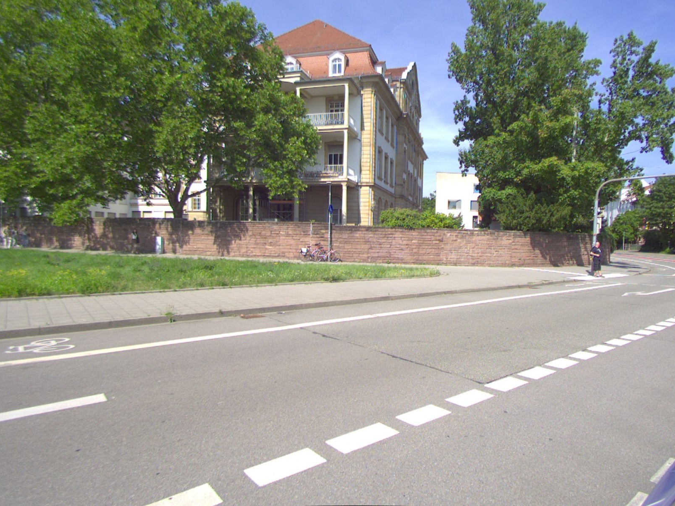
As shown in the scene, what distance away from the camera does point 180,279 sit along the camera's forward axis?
41.6 feet

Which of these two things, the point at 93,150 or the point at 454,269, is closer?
the point at 454,269

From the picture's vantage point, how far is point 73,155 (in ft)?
77.7

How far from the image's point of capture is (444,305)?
10652 millimetres

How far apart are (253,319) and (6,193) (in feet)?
96.3

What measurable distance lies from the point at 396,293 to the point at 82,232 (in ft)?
94.0

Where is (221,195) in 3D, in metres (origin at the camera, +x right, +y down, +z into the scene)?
(-11.49, -5.47, 42.21)

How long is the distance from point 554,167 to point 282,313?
22.4m

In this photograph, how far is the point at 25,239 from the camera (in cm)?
3303

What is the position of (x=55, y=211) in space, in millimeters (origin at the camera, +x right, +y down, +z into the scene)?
(-19968, -2819, 30796)

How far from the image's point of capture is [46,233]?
33516 mm

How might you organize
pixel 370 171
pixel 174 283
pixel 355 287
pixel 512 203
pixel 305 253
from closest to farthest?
pixel 174 283
pixel 355 287
pixel 305 253
pixel 512 203
pixel 370 171

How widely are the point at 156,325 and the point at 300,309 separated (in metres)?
3.18

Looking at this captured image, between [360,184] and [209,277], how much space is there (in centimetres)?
2603

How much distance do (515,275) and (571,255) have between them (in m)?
13.0

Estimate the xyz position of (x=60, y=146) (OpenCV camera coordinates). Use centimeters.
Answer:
(-1542, -577, 2415)

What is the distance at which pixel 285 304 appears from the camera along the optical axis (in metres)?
9.78

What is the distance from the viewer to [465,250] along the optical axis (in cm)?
2591

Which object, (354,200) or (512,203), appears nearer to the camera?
(512,203)

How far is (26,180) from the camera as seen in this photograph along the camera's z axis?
32.9 m

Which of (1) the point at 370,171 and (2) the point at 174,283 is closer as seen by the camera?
(2) the point at 174,283

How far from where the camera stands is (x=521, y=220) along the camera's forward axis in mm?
26569

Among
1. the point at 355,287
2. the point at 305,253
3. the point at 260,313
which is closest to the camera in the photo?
the point at 260,313
